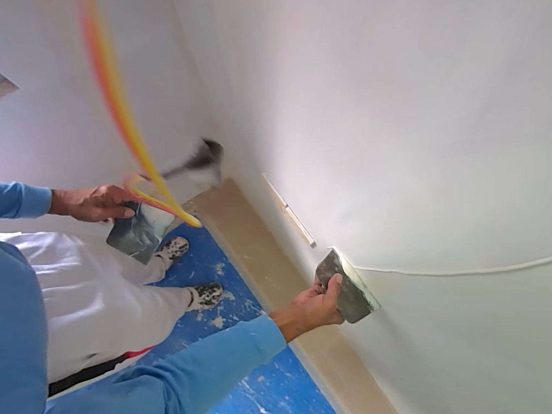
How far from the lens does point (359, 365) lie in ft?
3.799

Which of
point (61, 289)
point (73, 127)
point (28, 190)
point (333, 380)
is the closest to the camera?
point (28, 190)

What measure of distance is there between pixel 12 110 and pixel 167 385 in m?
0.611

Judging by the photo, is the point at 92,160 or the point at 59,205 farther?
the point at 92,160

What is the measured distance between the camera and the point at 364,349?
1.175 m

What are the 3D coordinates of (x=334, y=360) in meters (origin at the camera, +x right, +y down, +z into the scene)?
(0.281, 0.737, 1.184)

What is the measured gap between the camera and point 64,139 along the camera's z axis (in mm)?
562

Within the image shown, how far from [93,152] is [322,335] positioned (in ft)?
3.938

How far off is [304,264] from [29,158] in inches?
42.37

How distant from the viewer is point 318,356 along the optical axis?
1.200 meters

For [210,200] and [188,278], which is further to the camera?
[210,200]

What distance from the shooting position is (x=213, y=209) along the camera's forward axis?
1404mm

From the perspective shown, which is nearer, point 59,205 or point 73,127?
point 59,205

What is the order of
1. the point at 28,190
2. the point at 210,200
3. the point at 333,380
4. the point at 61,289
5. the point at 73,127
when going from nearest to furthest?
the point at 28,190
the point at 61,289
the point at 73,127
the point at 333,380
the point at 210,200

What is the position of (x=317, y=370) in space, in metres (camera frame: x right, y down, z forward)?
(0.199, 0.787, 1.189)

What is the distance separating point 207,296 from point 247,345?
2.963 ft

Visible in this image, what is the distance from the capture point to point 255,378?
1167 millimetres

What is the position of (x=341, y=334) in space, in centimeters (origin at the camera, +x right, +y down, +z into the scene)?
(32.4, 62.9, 121.6)

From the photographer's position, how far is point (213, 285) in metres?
1.241

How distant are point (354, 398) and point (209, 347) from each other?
1109 millimetres

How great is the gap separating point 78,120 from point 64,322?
0.423 m

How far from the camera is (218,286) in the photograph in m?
1.246

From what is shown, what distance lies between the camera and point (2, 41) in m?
0.415
